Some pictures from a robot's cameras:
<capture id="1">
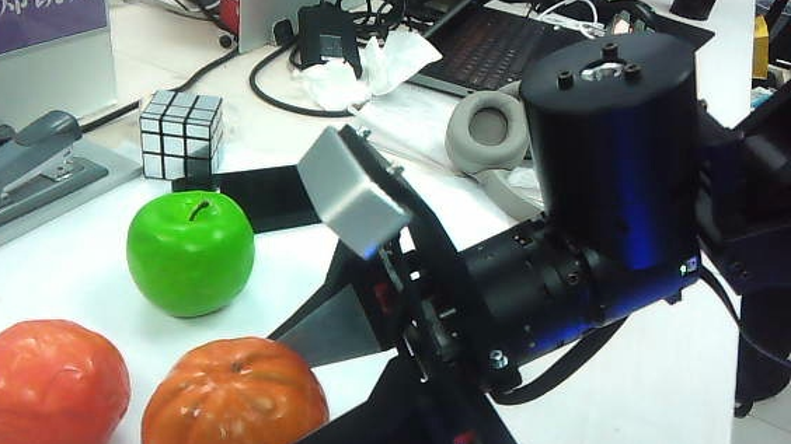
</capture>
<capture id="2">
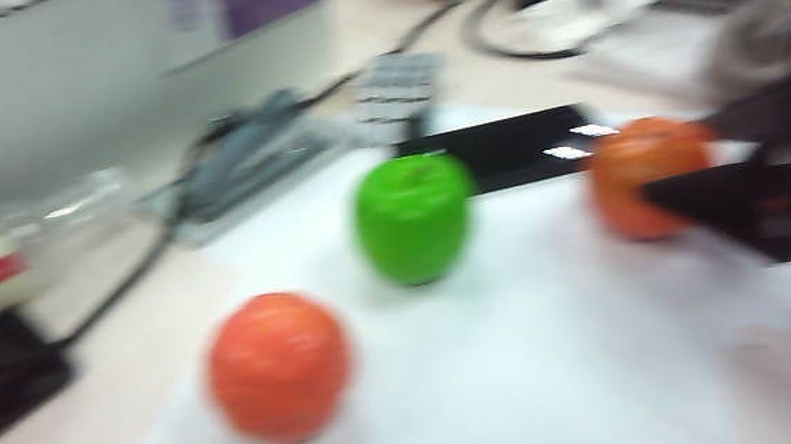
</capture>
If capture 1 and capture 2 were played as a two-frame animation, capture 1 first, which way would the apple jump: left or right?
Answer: right
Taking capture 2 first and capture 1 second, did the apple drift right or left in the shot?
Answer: left
